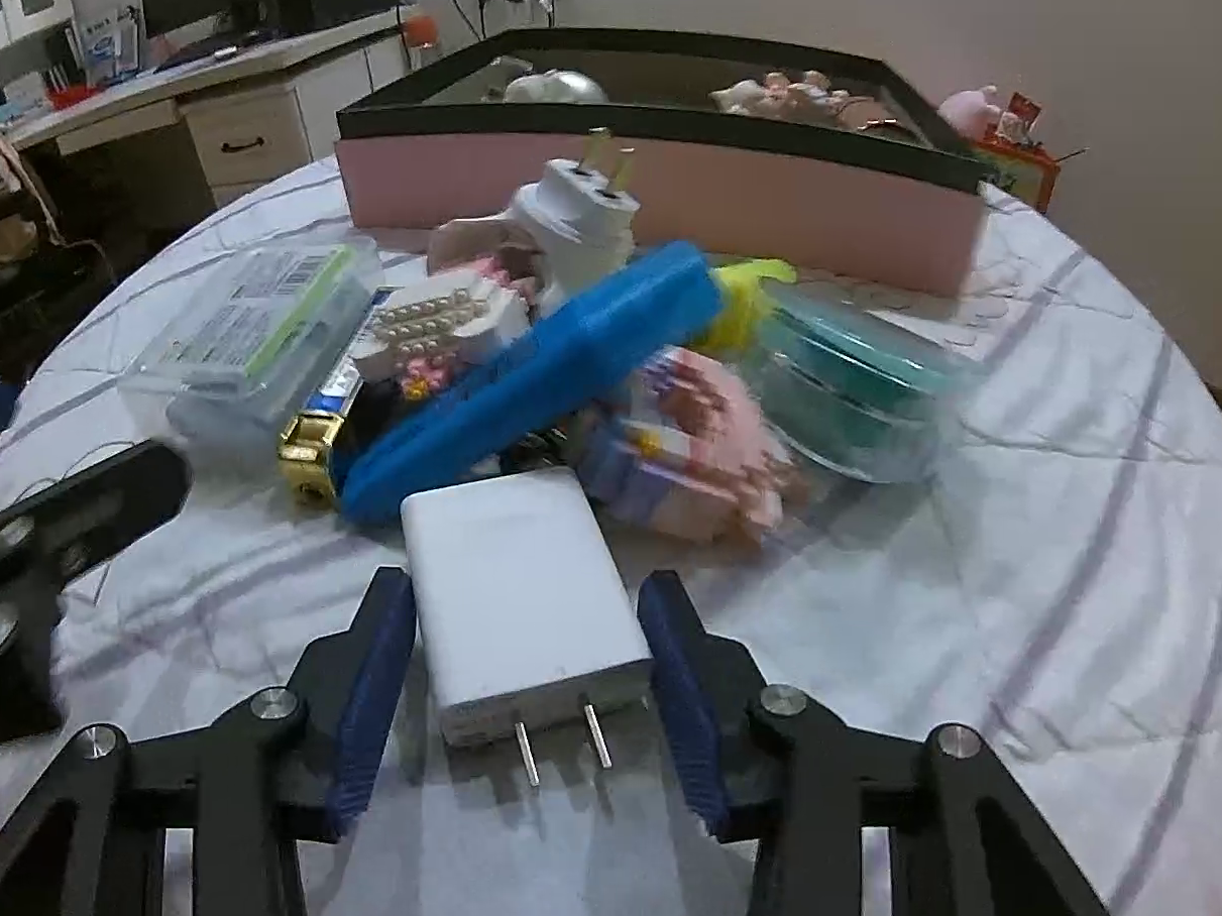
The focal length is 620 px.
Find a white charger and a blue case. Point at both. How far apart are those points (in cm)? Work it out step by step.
White charger: pixel (532, 633), depth ≈ 10.2 cm
Blue case: pixel (661, 301), depth ≈ 12.2 cm
Difference across the image ≈ 6.6 cm
Depth difference = 12.2 - 10.2 = 2.0 cm
Total distance = √(difference across the image² + depth difference²) = √(6.6² + 2.0²) = 6.9 cm
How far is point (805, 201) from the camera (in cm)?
20.5
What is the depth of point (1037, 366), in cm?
16.7
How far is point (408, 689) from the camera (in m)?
0.117
